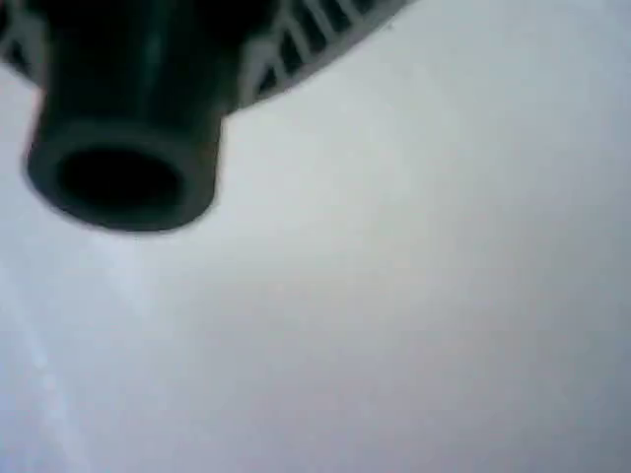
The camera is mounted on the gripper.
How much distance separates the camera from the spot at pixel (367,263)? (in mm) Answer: Depth: 190 mm.
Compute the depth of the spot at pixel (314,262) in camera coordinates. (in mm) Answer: Maybe 190 mm.
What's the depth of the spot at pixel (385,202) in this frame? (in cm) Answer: I'd estimate 17.8 cm.
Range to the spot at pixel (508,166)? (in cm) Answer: I'd say 17.2 cm.
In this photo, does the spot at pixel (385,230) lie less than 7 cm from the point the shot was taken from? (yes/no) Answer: No
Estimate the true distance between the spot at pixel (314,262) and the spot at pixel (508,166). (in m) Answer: Straight line: 0.086 m.
